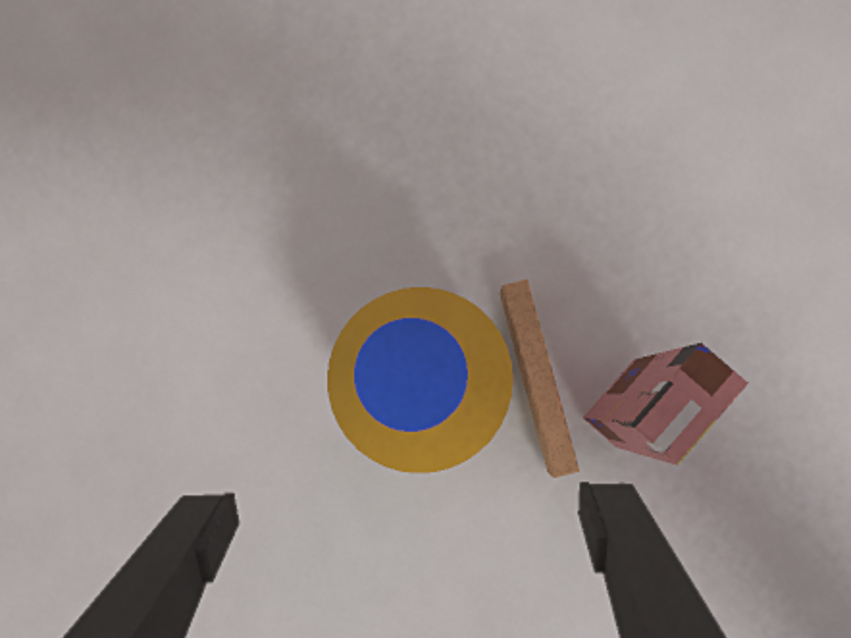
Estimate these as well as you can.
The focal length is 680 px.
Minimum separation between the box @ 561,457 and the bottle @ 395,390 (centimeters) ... 1
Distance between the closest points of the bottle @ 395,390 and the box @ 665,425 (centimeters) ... 4
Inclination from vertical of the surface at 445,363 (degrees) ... 90
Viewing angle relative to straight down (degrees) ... 8
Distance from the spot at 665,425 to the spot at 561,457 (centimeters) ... 7
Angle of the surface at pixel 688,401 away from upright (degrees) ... 90
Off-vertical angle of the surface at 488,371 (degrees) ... 35
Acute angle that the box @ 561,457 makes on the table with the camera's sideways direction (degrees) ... 76
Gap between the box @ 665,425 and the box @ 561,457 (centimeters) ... 1
